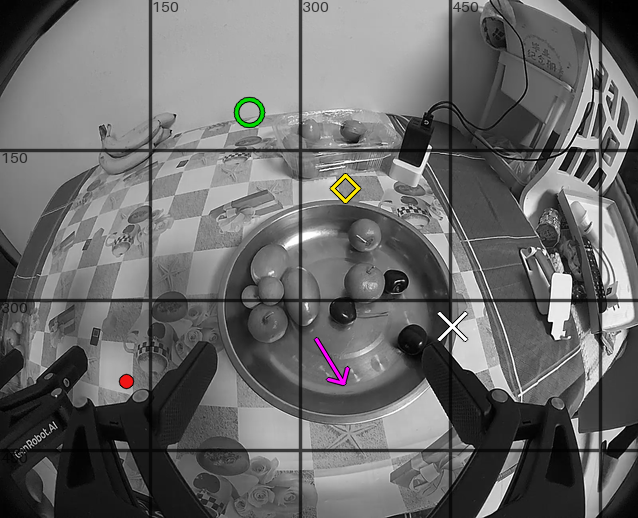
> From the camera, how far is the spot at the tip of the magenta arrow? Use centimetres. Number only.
21.1
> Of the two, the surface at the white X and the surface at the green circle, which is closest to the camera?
surface at the white X
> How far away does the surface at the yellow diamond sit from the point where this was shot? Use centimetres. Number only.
34.1
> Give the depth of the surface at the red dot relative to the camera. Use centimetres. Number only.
19.8
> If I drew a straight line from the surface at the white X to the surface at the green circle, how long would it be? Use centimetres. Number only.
57.5
